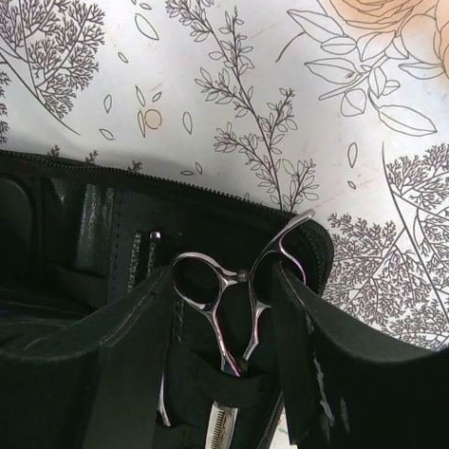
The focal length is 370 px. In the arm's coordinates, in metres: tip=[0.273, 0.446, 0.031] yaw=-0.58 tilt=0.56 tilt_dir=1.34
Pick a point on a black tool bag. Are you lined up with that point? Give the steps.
Black tool bag: at (69, 344)
Spot straight below the gripper: (221, 273)
Offset right in the picture ≈ -0.013 m
Offset up in the picture ≈ 0.023 m, after correcting for the viewing angle (in raw pixels, the point is below the landing spot)
Picture right, in the arm's axes = (cos(yaw), sin(yaw)) = (cos(-0.58), sin(-0.58)) = (0.836, -0.548)
Picture up, in the arm's axes = (-sin(yaw), cos(yaw)) = (0.548, 0.836)
Move = offset right × picture right + offset up × picture up = -0.013 × (0.836, -0.548) + 0.023 × (0.548, 0.836) = (0.002, 0.026) m
New position = tip + move = (0.273, 0.446) + (0.002, 0.026) = (0.275, 0.472) m
Length of the move = √(0.002² + 0.026²) = 0.026 m
Lined up (within 0.02 m)? 0.026 ≥ 0.02, so no
